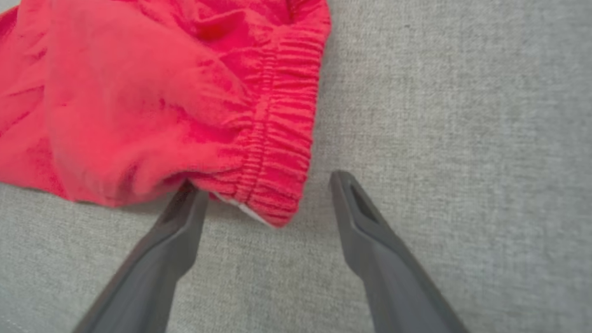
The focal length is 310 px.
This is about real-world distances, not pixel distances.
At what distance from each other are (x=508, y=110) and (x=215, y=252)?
10.2 cm

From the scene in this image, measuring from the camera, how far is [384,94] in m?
0.11

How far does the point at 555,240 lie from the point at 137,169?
4.76 inches

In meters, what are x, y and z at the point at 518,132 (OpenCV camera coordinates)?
(0.064, -0.010, 0.096)

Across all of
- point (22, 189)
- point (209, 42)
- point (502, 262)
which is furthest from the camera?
point (22, 189)

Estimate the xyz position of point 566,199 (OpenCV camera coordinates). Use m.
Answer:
(0.070, 0.009, 0.088)

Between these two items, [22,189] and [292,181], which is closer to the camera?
[292,181]

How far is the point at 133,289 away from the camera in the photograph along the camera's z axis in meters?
0.06

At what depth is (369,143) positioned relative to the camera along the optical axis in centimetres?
10.7

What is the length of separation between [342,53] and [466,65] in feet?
0.13

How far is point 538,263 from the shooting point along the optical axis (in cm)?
8.6

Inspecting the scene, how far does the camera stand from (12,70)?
6.79 inches

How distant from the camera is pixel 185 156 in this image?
0.307 feet

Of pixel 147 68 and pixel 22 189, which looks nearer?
pixel 147 68

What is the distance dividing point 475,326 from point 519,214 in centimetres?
3.2

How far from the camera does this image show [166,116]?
105 mm

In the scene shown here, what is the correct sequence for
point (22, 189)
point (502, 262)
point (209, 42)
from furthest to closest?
point (22, 189) → point (209, 42) → point (502, 262)

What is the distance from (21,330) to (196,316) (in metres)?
0.10

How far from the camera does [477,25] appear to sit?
10.8cm

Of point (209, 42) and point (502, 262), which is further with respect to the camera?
point (209, 42)

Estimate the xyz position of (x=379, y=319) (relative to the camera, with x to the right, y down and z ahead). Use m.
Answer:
(0.018, 0.033, 0.071)

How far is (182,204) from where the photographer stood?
8.8 centimetres

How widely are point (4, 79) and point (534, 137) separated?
0.876 ft
